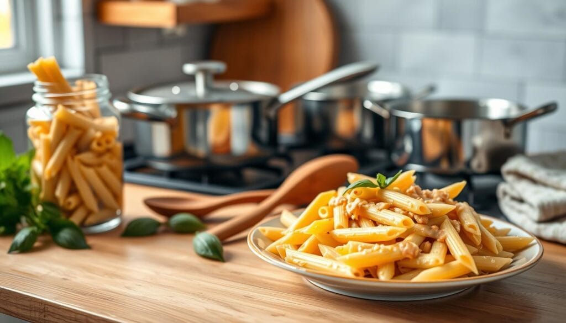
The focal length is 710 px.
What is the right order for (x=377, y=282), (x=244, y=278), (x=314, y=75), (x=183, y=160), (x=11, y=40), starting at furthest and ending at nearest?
(x=314, y=75), (x=11, y=40), (x=183, y=160), (x=244, y=278), (x=377, y=282)

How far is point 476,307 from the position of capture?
84cm

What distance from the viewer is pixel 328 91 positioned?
173 centimetres

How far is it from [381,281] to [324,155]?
82 cm

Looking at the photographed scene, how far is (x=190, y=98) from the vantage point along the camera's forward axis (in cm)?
139

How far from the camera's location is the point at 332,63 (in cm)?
202

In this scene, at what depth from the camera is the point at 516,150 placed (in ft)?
4.23

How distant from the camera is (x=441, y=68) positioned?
1981mm

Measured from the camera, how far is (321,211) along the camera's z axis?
0.93 metres

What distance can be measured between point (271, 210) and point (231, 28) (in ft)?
3.55

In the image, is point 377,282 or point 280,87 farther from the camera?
point 280,87

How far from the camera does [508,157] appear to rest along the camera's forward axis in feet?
4.21

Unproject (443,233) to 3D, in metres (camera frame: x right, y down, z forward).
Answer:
(0.19, 0.09, 0.85)

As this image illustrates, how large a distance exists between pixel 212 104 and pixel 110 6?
1.89 ft

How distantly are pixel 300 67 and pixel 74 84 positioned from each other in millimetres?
981

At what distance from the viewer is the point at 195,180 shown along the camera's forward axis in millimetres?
1487

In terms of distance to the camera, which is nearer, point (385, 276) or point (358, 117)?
point (385, 276)

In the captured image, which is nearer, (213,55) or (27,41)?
(27,41)

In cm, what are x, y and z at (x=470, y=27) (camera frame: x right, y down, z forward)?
(50, -36, 190)

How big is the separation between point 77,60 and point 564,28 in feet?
3.95

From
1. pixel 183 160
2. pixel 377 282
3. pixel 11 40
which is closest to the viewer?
pixel 377 282

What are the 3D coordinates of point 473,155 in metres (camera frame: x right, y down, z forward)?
(0.34, -0.01, 1.28)

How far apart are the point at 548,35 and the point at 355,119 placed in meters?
0.61
